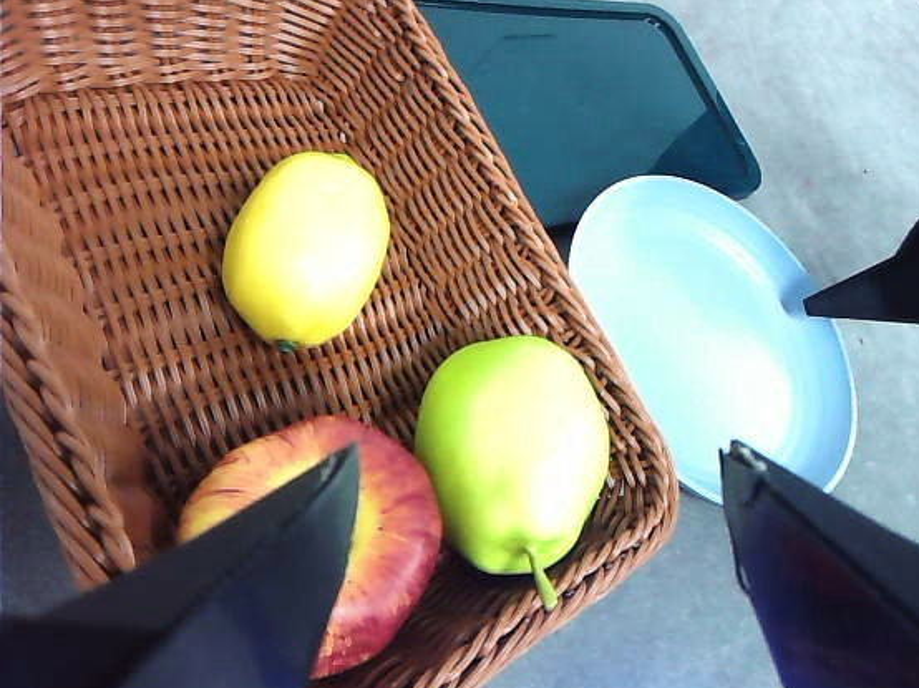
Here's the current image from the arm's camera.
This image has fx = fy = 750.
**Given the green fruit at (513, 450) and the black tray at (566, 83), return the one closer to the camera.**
The green fruit

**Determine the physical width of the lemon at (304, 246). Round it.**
0.05m

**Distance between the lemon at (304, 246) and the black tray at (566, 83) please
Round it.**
0.26m

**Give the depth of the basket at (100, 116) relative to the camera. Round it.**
0.30m

